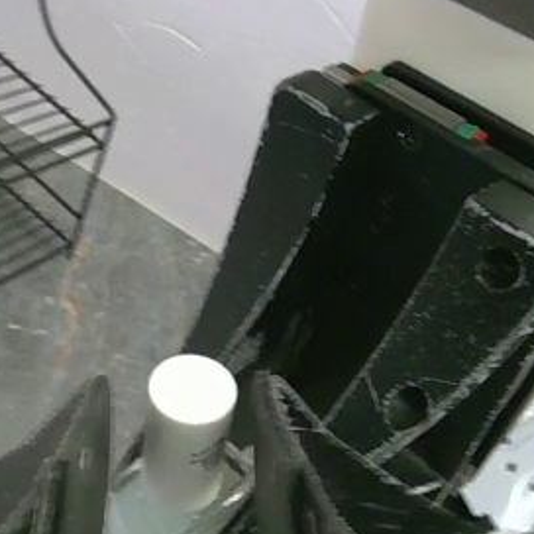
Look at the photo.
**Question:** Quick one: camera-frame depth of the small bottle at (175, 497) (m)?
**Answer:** 0.147

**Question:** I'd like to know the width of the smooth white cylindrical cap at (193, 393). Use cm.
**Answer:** 1.4

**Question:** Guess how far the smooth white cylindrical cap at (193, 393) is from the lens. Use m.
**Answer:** 0.134

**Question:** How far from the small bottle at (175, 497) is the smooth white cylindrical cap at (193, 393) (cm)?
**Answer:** 2.5

